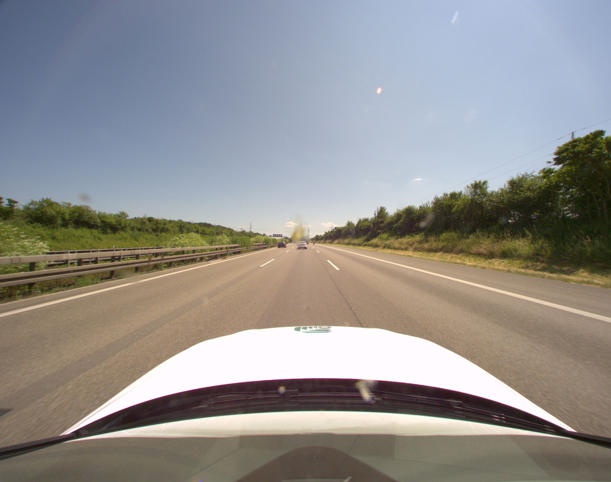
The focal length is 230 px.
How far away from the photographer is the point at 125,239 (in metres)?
40.0

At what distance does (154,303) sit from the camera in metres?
5.74

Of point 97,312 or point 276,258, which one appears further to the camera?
point 276,258

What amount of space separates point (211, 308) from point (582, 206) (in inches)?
818

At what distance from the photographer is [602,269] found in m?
9.64

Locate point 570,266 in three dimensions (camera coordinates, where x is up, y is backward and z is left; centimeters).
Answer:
(-125, -1068, -1219)

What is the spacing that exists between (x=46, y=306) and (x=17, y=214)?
118 ft

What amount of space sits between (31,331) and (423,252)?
25673 millimetres

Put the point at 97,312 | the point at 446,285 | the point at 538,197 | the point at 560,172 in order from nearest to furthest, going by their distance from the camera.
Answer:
the point at 97,312
the point at 446,285
the point at 560,172
the point at 538,197

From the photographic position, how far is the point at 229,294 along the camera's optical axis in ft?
22.0

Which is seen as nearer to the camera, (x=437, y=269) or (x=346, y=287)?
(x=346, y=287)

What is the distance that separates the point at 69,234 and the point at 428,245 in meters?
45.4

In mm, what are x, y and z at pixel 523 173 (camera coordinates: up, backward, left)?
(5032, -17487, -16373)

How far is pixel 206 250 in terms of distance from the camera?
1930 cm

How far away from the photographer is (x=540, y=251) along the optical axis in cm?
1250

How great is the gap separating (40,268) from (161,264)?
4323mm

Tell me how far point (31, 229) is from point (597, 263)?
49.1 meters

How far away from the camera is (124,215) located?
1618 inches

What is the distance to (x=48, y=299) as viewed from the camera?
620 centimetres

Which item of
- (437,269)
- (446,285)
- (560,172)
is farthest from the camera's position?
(560,172)

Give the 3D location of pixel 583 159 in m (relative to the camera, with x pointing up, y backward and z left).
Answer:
(4.21, -12.22, -14.62)

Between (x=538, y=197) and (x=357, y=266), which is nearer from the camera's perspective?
(x=357, y=266)

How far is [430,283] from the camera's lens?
7.90 m
